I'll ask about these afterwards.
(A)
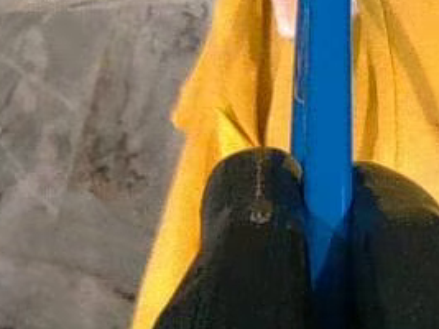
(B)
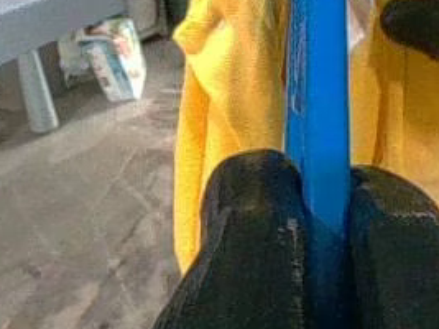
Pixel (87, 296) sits 128 cm from the camera.
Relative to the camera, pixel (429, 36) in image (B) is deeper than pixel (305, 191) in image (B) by 14 cm.
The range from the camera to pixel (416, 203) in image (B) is 8 cm.
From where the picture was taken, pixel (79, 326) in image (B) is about 121 cm away.
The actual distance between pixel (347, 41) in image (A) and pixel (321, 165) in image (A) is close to 2 cm.
